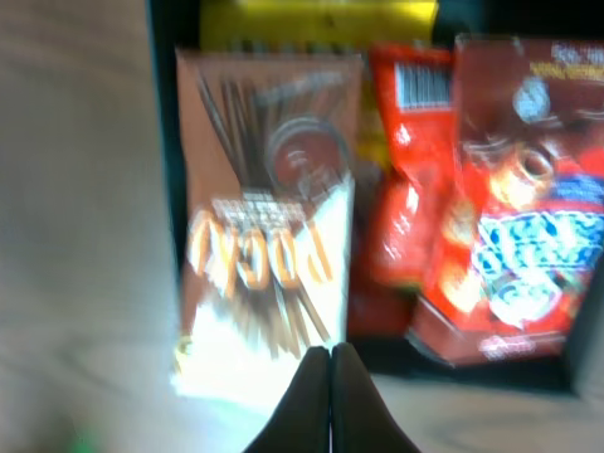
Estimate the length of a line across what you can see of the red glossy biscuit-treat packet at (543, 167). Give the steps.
True size ≈ 13.0 cm
Endpoints: (514, 357), (564, 41)
Size in pixels = √((564 − 514)² + (357 − 41)²) = 320 px
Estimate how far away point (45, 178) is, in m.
0.27
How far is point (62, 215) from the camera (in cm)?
28.0
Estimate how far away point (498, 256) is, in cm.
16.4
